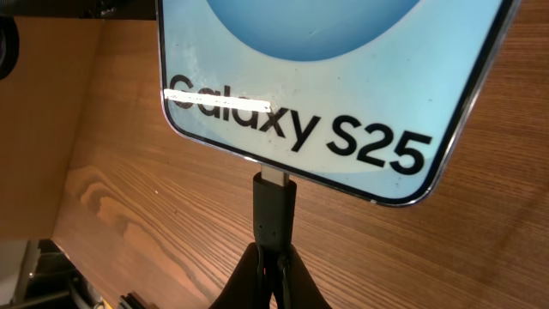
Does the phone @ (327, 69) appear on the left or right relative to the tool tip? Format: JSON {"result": "right"}
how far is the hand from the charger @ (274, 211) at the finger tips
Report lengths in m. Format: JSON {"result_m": 0.021}
